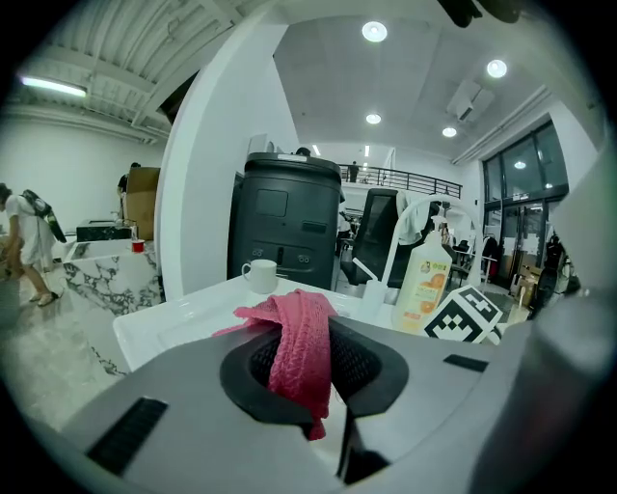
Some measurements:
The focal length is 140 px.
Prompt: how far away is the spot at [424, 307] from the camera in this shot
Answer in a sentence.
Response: It's about 0.301 m away.

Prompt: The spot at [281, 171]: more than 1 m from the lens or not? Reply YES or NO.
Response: NO.

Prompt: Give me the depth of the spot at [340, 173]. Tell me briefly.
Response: 0.696 m.

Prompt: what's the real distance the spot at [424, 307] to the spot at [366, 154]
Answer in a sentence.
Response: The distance is about 5.974 m.

